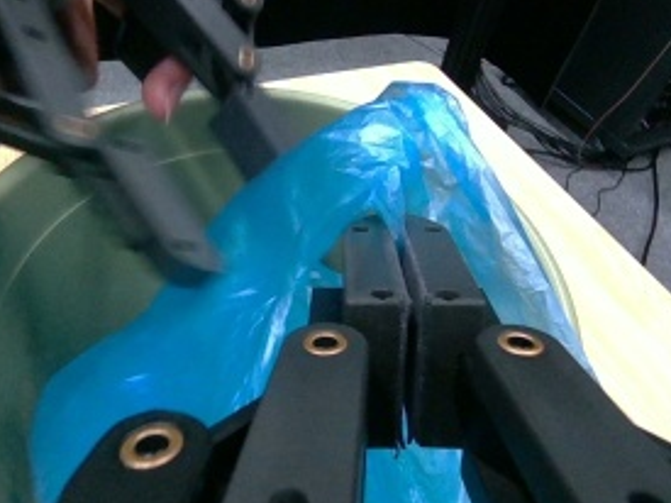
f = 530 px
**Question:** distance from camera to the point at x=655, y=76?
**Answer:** Around 136.6 cm.

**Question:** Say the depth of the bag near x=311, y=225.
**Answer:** Around 12.9 cm.

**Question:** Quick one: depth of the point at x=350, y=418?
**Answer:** Around 6.0 cm.

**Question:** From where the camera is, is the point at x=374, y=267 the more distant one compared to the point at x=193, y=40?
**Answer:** No.

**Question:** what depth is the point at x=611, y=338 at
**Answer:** Around 44.0 cm.

